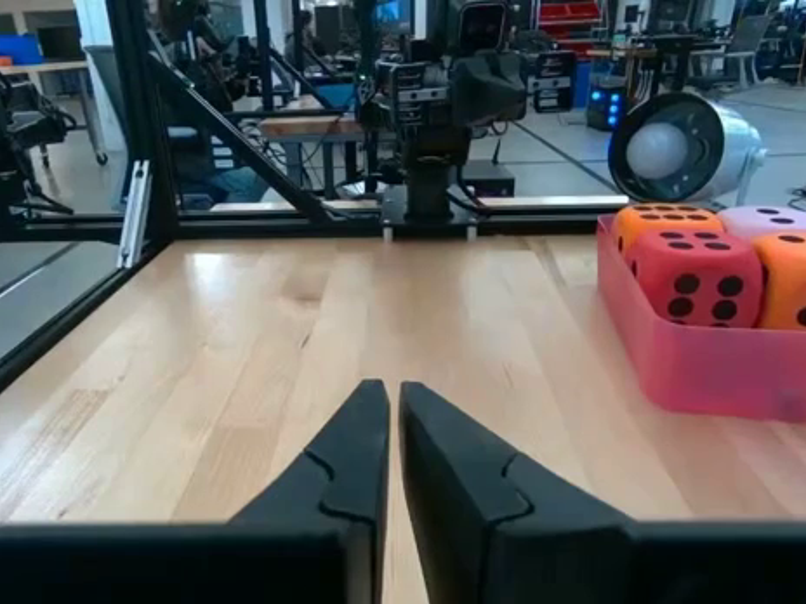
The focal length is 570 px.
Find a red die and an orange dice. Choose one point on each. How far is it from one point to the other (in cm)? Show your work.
Red die: pixel (697, 268), depth: about 40.4 cm
Orange dice: pixel (643, 217), depth: about 49.5 cm
Offset in the image plane: about 5.2 cm
Depth offset = 49.5 - 40.4 = 9.1 cm
Total distance = sqrt(offset in the image plane^2 + depth offset^2) = sqrt(5.2^2 + 9.1^2) = 10.5 cm
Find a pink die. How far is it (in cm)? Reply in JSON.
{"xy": [751, 223], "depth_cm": 46.5}
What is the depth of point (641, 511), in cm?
29.7
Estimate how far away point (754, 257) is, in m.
0.405
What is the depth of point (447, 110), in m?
0.586
